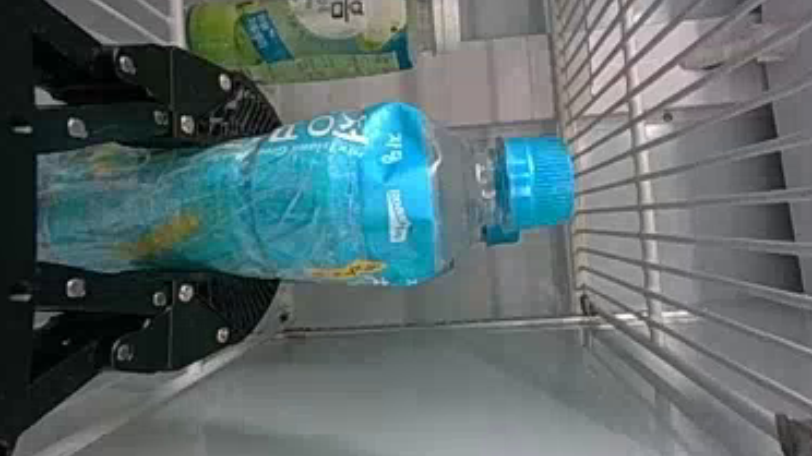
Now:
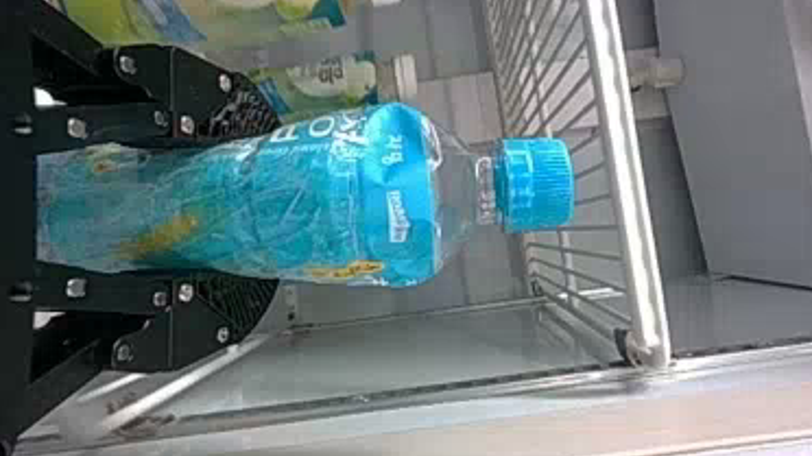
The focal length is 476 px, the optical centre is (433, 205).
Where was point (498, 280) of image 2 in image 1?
[538, 292]
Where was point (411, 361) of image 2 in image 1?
[433, 411]
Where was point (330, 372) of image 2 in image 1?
[319, 419]
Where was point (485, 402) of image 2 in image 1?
out of view
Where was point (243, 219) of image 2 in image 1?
moved
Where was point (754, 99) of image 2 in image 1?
out of view
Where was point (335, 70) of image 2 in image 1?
[352, 3]
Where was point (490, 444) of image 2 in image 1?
out of view
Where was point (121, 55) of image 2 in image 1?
on the gripper
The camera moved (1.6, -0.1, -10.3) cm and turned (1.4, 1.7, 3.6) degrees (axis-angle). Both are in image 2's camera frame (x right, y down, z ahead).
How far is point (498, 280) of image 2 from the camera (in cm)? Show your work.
Same point in image 1: (538, 292)
Lens distortion: small
Corrected for the turn = (538, 292) rotated by (-1.4, -1.7, -3.6) degrees = (529, 297)
Shift in x = 529 - 498 = 31 px
Pixels from centre = 529 - 433 = 96 px
Depth = (focal length · move right - pixels from centre · move ahead) / shift = (476 · 1.6 - 96 · (-10.3)) / 31 = (761.6 - (-988.8)) / 31 = 1750.4 / 31 = 56.5 cm
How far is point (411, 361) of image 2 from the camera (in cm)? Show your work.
Same point in image 1: (433, 411)
Lens distortion: small
Corrected for the turn = (433, 411) rotated by (-1.4, -1.7, -3.6) degrees = (432, 425)
Shift in y = 425 - 361 = 64 px
Pixels from centre = 425 - 205 = 220 px
Depth = (focal length · move down - pixels from centre · move ahead) / shift = (476 · (-0.1) - 220 · (-10.3)) / 64 = (-47.6 - (-2266)) / 64 = 2218.4 / 64 = 34.7 cm
